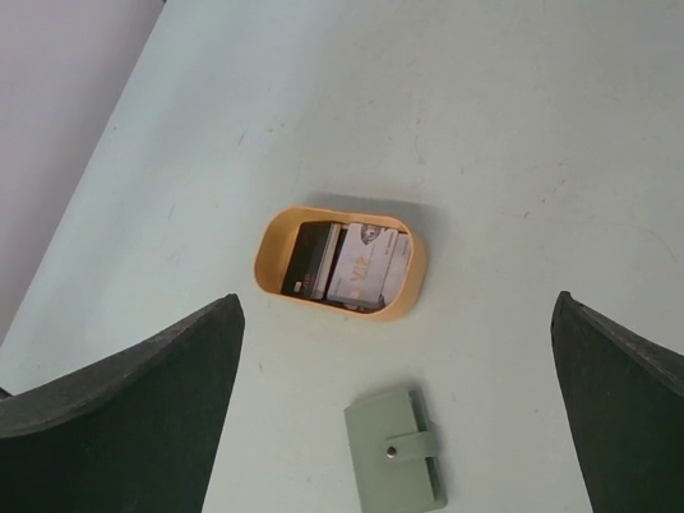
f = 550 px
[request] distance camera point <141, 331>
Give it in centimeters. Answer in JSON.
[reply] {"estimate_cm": 74.8}
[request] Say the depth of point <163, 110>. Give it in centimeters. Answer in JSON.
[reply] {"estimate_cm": 88.1}
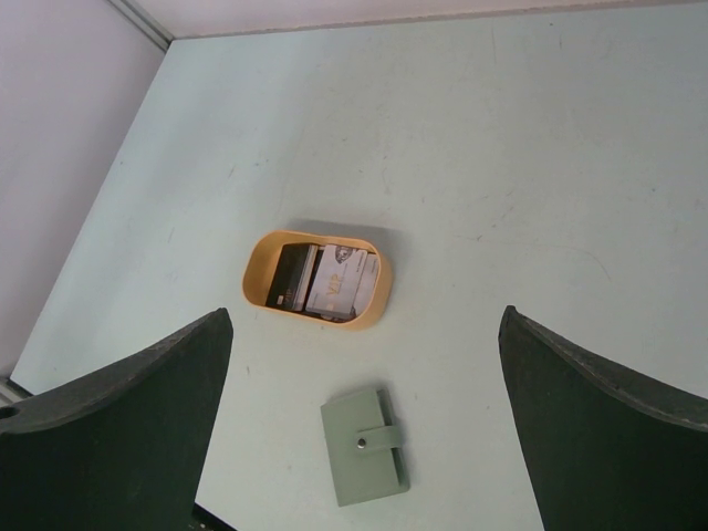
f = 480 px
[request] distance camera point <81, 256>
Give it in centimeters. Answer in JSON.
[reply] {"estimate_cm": 86.5}
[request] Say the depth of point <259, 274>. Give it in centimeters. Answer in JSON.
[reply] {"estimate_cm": 62.3}
